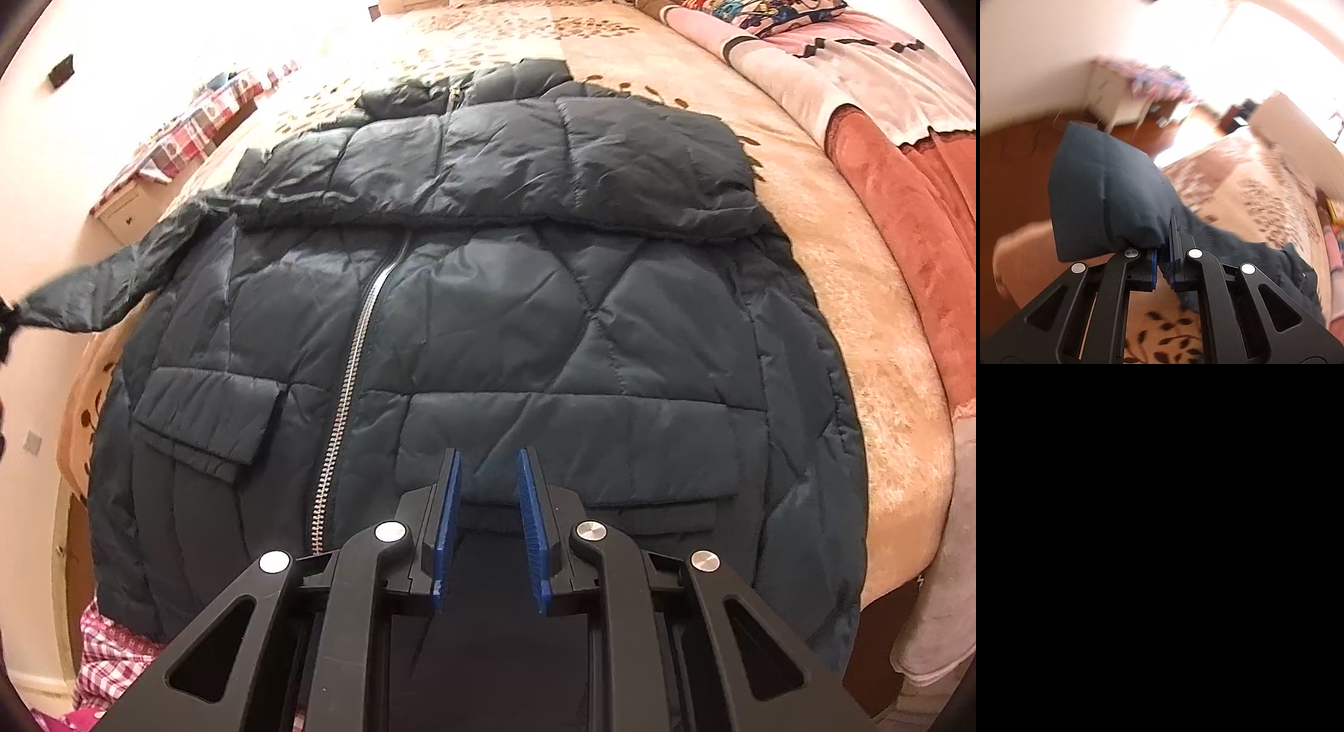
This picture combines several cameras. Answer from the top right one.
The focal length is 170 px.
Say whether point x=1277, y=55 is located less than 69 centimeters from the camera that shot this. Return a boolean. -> false
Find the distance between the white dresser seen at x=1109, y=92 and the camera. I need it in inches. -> 43.1 inches
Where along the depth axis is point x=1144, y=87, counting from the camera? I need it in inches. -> 42.2 inches
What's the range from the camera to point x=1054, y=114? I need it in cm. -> 116.5 centimeters
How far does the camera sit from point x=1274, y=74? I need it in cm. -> 189.0 centimeters
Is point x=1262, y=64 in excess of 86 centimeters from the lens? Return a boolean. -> true
